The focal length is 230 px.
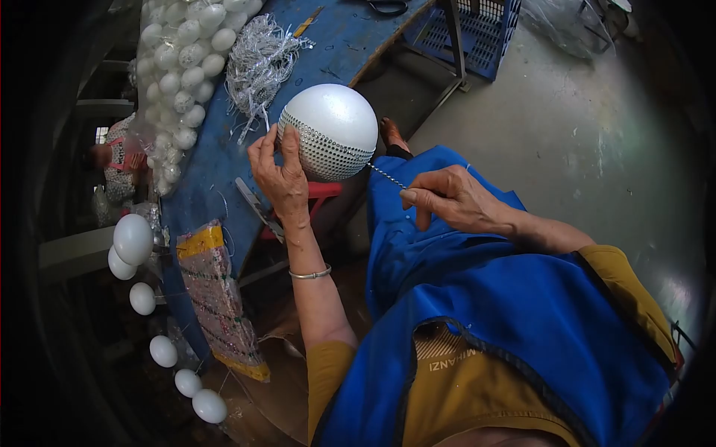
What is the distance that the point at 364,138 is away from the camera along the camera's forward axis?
285mm

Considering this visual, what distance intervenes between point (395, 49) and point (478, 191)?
1087 millimetres

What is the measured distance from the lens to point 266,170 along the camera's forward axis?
255 mm

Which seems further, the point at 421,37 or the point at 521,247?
the point at 421,37

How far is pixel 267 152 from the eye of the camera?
25.9 centimetres

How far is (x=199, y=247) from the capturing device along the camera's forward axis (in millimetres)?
538

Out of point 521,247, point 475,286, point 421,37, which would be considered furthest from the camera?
point 421,37

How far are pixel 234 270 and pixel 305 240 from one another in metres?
0.423

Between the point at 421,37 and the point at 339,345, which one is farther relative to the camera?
the point at 421,37

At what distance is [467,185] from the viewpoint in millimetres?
212

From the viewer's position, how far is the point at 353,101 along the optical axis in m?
0.265

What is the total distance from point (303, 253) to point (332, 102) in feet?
0.651

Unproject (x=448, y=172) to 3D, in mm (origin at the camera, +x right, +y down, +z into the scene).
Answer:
(78, -51, 219)

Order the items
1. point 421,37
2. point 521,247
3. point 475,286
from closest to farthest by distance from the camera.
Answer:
point 475,286 → point 521,247 → point 421,37

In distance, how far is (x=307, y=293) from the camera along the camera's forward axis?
0.302m

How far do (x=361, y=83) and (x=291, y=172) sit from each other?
1.160 m

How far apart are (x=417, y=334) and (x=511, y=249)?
0.563ft

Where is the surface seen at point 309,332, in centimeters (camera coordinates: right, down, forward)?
(-9.1, 16.3, 30.4)

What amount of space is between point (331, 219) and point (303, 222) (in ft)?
2.868

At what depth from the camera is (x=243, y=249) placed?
0.532m

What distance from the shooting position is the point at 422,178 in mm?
237

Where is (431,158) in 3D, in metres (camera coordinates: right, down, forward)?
(0.144, -0.153, 0.521)
